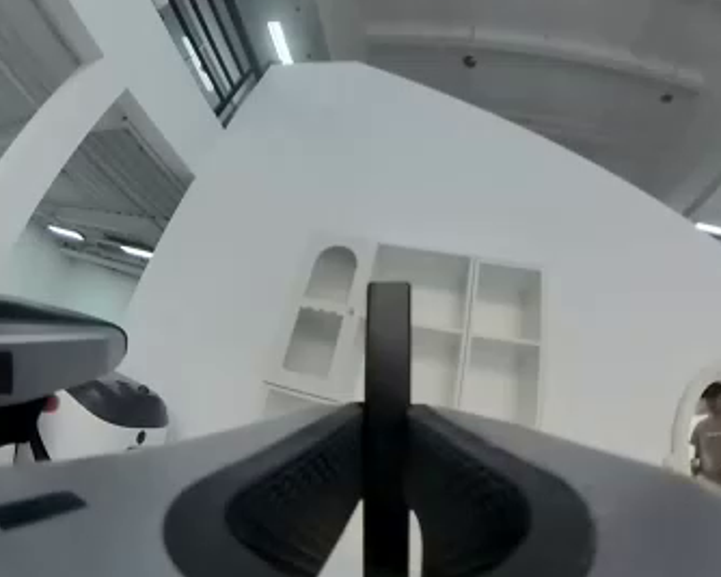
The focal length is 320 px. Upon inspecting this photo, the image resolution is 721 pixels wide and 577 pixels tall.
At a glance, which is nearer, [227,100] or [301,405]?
[301,405]

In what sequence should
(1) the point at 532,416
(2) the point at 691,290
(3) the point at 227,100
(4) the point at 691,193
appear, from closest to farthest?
1. (1) the point at 532,416
2. (2) the point at 691,290
3. (3) the point at 227,100
4. (4) the point at 691,193

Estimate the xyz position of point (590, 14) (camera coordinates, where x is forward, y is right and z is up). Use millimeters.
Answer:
(2433, 2646, 3128)

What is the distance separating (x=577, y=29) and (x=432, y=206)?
11.702ft

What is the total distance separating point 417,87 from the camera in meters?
2.115

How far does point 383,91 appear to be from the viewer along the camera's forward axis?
2.143 meters

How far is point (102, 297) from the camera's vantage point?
3100 mm

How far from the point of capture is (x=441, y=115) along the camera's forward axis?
194.8cm

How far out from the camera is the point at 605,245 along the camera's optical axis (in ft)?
4.600

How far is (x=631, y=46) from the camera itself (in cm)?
252.1

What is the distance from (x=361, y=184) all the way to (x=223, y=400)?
1300mm

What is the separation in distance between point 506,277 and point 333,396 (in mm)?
832

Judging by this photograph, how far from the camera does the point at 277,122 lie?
215.0 cm

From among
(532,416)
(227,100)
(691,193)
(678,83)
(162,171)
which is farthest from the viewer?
(691,193)

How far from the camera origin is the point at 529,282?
50.33 inches

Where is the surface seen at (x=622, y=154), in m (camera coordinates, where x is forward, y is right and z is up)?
(3.804, 4.010, 1.955)

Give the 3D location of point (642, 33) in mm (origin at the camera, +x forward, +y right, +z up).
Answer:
(2319, 3329, 2940)

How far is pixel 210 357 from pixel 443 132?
1839 mm

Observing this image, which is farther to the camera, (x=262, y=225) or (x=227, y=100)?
(x=227, y=100)

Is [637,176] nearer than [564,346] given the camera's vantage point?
No

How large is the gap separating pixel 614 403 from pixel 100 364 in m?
1.604

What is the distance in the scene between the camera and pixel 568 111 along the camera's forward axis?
11.905ft

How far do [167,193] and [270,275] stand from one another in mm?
1401
